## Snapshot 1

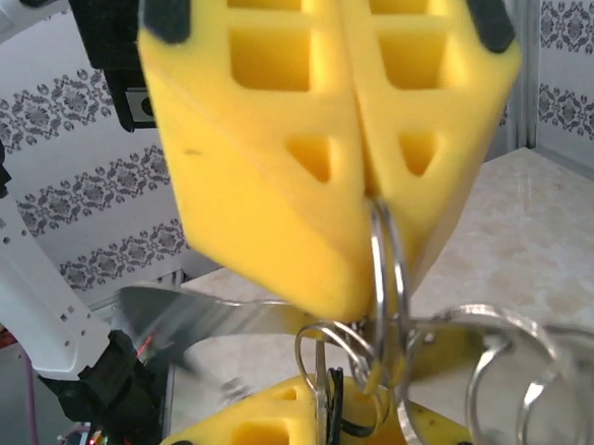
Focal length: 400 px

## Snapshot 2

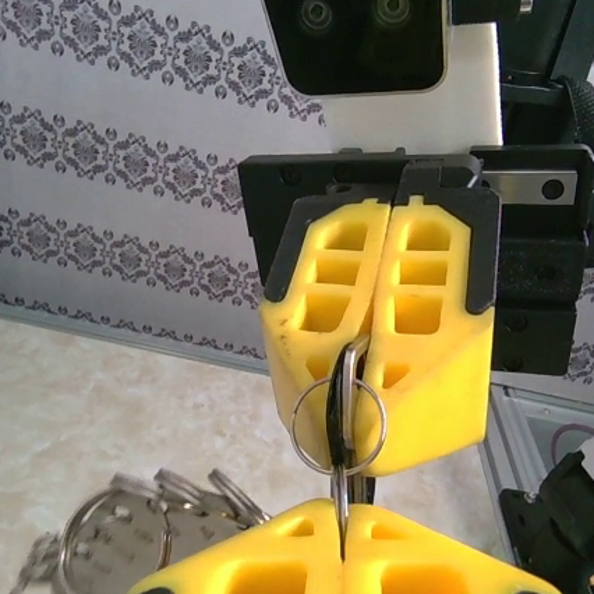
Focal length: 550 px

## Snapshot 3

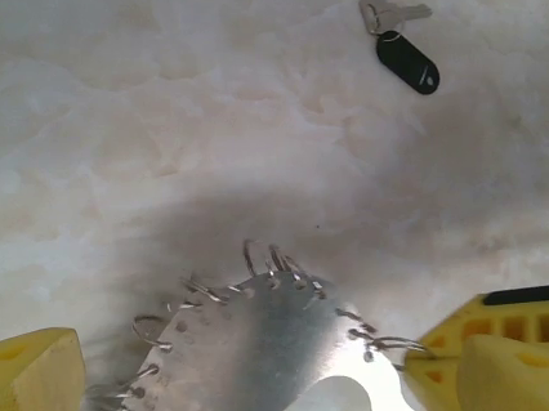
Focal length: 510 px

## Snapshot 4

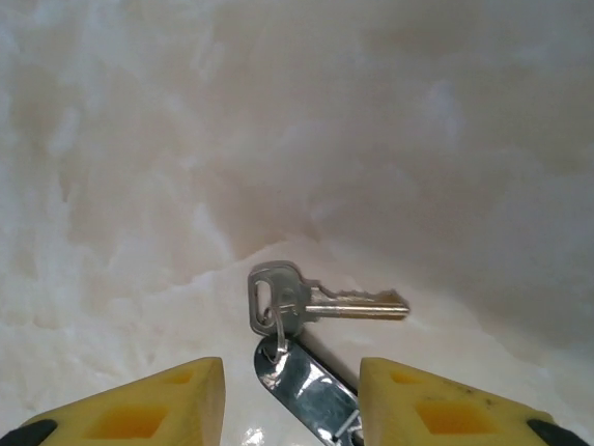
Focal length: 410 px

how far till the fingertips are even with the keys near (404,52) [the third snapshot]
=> 22.6 centimetres.
